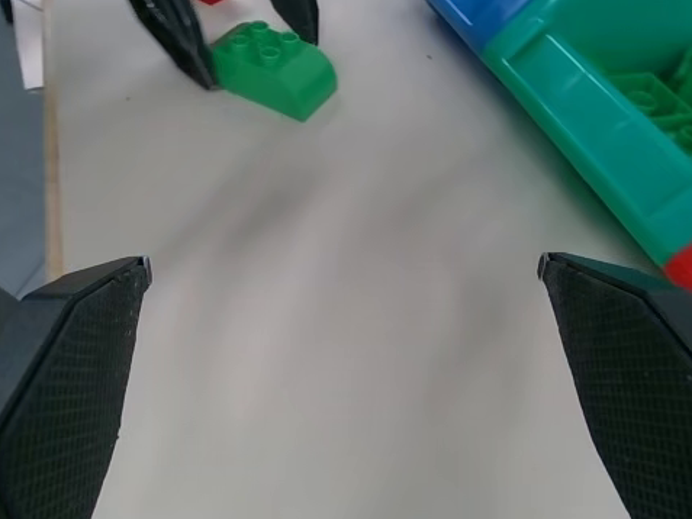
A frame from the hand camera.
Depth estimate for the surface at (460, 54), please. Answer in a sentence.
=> The distance between the lens and the surface at (460, 54) is 0.298 m.
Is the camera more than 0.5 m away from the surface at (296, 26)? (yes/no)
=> no
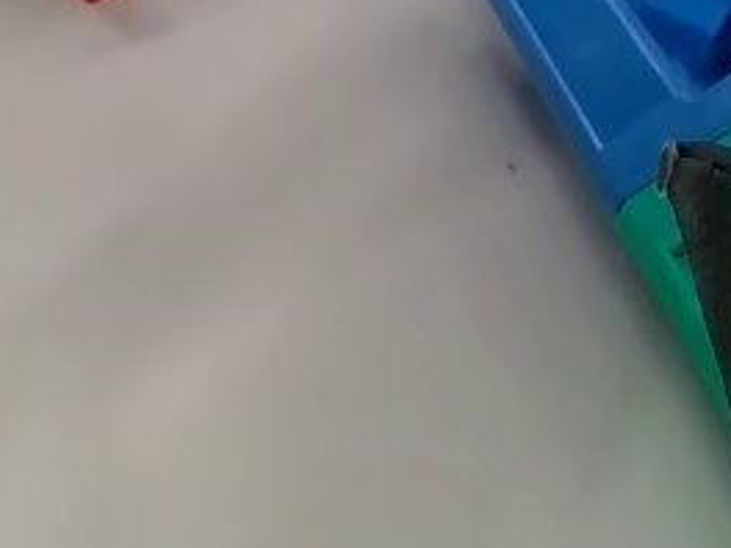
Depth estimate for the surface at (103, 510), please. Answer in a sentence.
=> The distance between the lens and the surface at (103, 510) is 0.197 m.
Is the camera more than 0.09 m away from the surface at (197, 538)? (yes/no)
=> yes
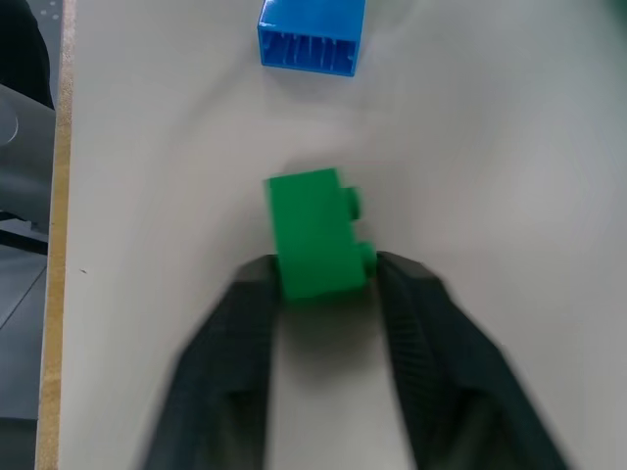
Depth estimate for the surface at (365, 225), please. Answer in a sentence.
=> The distance between the lens and the surface at (365, 225) is 0.108 m.
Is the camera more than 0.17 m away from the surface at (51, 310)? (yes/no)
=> no
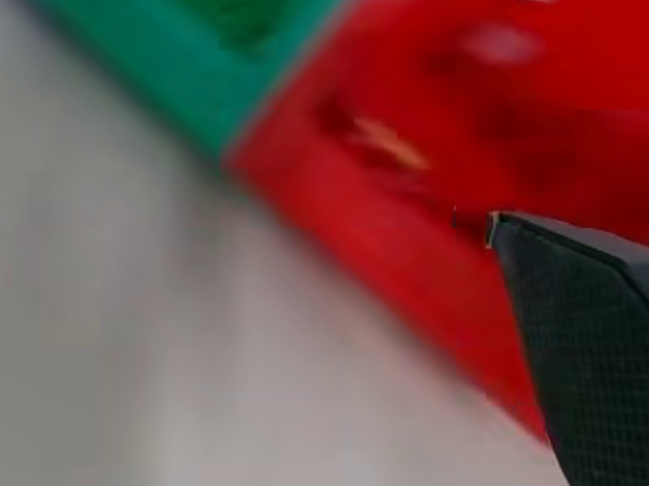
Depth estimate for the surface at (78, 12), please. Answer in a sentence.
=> The distance between the lens and the surface at (78, 12) is 0.250 m.
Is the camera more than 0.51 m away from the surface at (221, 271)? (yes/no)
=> no
